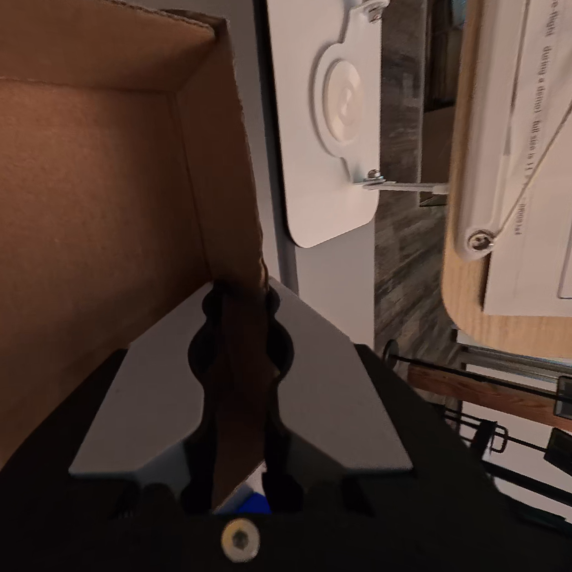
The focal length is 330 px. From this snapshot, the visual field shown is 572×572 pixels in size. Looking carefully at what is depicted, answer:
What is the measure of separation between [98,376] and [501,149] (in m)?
0.195

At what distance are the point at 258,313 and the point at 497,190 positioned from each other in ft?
0.444

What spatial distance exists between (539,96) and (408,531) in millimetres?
199

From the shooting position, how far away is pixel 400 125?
2180mm

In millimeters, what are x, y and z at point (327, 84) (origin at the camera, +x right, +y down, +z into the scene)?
(29, -160, 286)

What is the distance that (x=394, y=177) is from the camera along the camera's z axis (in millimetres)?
2215

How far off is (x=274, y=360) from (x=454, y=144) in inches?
6.36

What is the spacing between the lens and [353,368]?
8.9cm

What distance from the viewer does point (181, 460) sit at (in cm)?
6.4

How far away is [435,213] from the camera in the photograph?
294.4 cm

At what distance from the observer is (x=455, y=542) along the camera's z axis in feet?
0.177

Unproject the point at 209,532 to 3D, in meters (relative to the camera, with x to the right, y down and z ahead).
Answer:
(-0.012, 0.039, 0.047)

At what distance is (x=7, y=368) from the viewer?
3.68 inches

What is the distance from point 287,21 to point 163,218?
0.204 meters

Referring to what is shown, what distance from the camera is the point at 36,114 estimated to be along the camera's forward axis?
0.094 meters

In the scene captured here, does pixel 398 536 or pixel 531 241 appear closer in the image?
pixel 398 536

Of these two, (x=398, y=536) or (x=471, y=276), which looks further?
(x=471, y=276)

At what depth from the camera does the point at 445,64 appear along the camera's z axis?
230.5cm

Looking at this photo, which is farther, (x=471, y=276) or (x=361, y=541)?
(x=471, y=276)

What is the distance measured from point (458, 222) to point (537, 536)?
73.0cm

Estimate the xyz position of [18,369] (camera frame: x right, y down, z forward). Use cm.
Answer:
(-8.9, 2.8, 9.6)
